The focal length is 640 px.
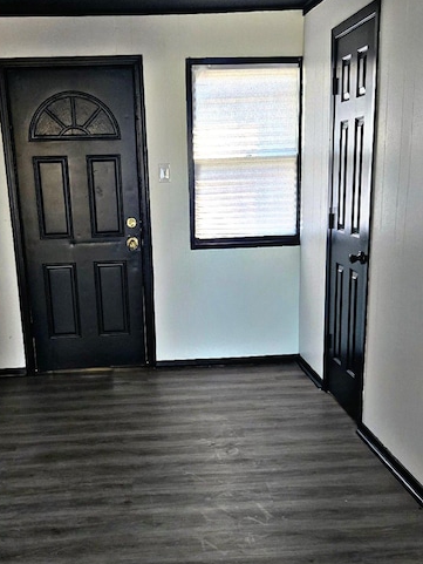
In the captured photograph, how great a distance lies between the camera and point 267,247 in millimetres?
4872

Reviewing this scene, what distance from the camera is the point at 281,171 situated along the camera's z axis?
4812 millimetres

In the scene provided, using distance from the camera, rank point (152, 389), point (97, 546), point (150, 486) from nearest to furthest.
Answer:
point (97, 546) < point (150, 486) < point (152, 389)

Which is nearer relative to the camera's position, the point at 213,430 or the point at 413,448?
the point at 413,448

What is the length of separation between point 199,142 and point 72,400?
2.04m

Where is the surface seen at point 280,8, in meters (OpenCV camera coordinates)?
(0.47, -1.86, 4.64)

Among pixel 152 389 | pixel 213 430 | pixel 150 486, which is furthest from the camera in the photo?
pixel 152 389

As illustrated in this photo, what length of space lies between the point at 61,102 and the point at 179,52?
90 cm

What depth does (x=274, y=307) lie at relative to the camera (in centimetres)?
495

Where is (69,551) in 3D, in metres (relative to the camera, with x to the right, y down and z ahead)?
(-0.58, 1.10, 2.50)

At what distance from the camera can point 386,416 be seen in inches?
129

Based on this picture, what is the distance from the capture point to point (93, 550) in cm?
251

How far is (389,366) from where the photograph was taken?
3.25 m

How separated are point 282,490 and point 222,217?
7.77 feet

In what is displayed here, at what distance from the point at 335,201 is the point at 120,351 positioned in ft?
6.48

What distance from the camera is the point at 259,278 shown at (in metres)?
4.90

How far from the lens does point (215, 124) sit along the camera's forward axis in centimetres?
471

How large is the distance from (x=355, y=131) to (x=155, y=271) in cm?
181

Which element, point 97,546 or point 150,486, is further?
point 150,486

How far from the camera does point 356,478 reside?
121 inches

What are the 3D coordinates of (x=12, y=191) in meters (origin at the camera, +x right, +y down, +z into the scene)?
(-1.43, -0.64, 4.62)

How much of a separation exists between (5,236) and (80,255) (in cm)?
55
